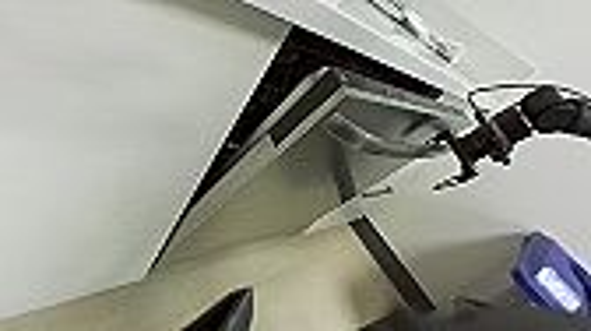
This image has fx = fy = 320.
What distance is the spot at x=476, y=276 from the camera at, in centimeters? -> Approximately 124.3 cm
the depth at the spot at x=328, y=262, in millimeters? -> Approximately 1429 mm
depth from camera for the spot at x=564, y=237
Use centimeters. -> Approximately 104.9 cm
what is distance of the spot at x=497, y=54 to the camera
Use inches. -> Approximately 45.2 in
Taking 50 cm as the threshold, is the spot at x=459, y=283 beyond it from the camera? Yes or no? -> Yes
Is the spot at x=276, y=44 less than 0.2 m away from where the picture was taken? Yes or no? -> No
